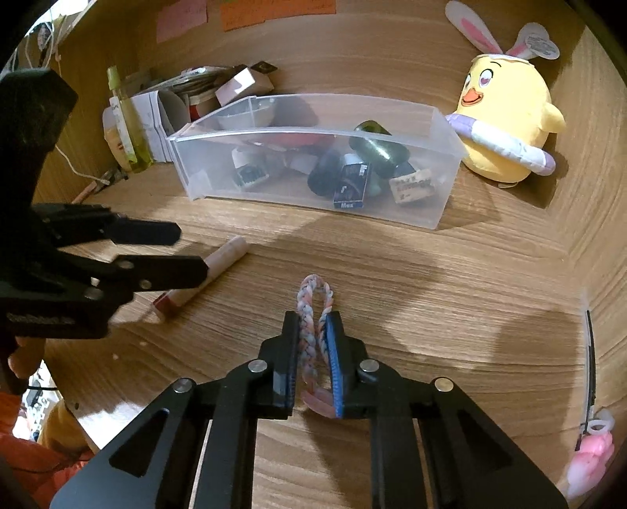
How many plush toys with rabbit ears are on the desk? There is one plush toy with rabbit ears.
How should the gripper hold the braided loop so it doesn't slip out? Pinch it firmly between both fingertips
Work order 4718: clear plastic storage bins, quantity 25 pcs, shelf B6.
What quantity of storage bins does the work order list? The work order lists 25 pcs.
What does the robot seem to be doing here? Gripping a braided cord loop
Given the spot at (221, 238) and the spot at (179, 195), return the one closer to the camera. The spot at (221, 238).
